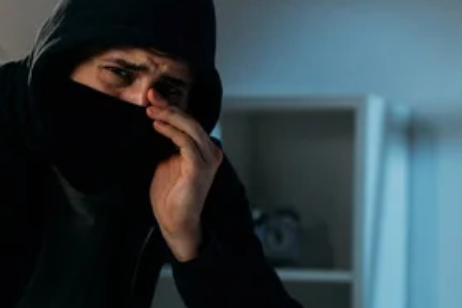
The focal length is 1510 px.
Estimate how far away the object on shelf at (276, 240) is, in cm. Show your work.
Endpoints: (276, 208), (276, 266)
True span ≈ 11.3 cm
Apparent span = 266 - 208 = 58 px
Distance from the camera = focal length × true span / apparent span = 1510 × 11.3 / 58 = 294.2 cm
